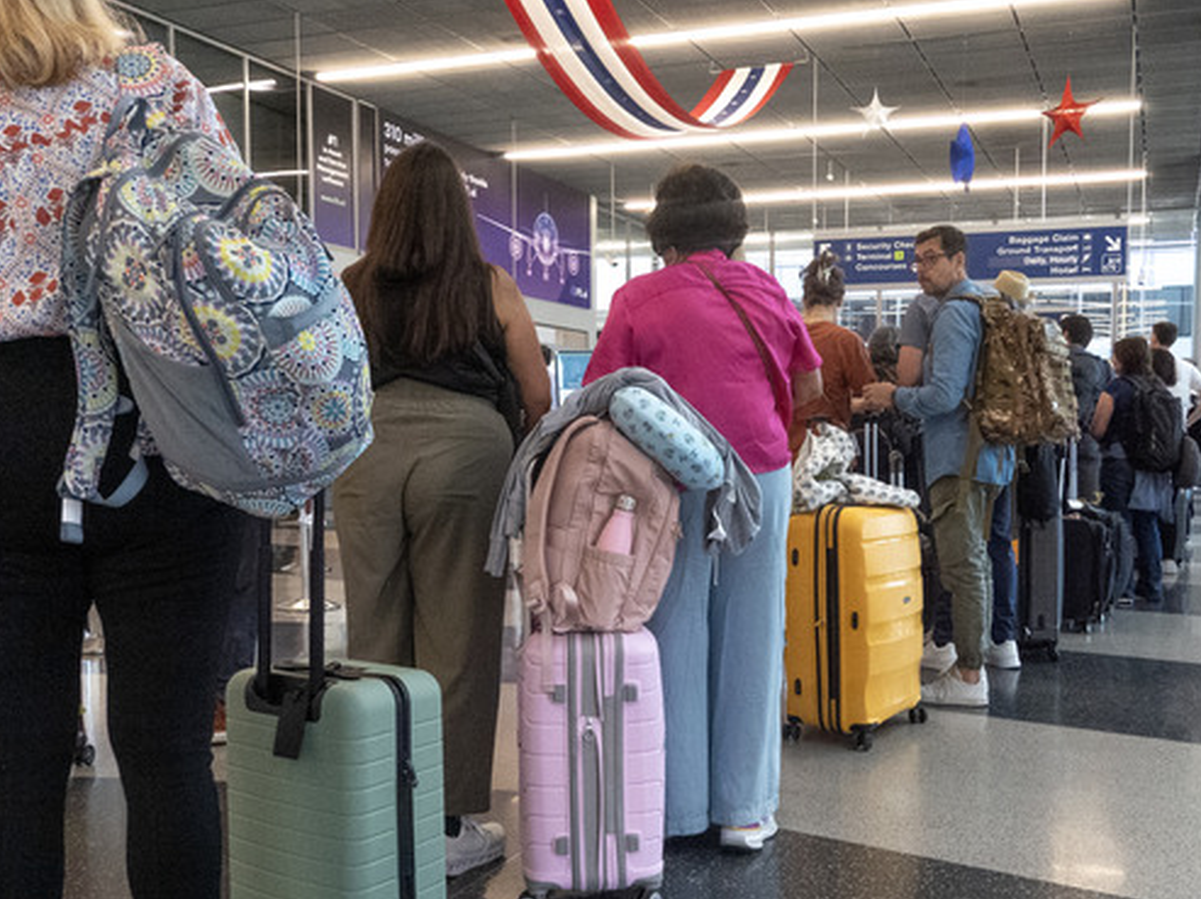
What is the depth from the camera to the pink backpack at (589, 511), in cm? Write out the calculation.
Edges: (599, 417), (599, 633)
Real size parallel to the image plane ≈ 39.2 cm
Apparent size = 633 - 417 = 216 px
Focal length ≈ 1190 px
Distance from the camera = focal length × real size / apparent size = 1190 × 39.2 / 216 = 216.0 cm
